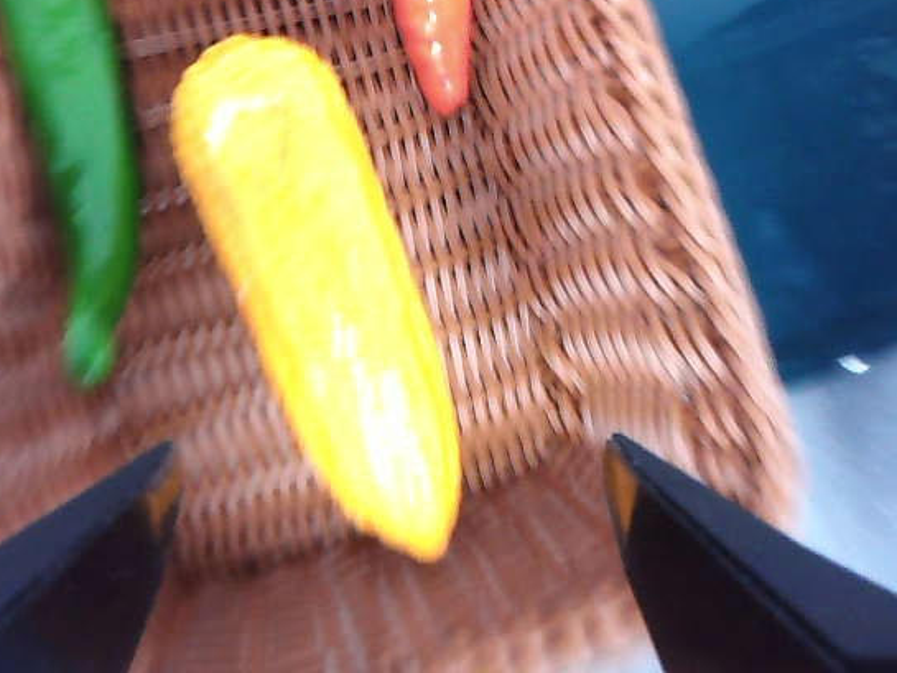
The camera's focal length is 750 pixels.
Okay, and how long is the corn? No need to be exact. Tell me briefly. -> It's 15 cm long.
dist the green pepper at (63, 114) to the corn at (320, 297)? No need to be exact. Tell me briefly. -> Approximately 9 cm.
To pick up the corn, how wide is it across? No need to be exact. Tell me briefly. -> The corn: about 5 cm.
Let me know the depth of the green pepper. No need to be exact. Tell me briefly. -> Depth: 21 cm.
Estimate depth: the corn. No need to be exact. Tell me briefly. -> About 19 cm.
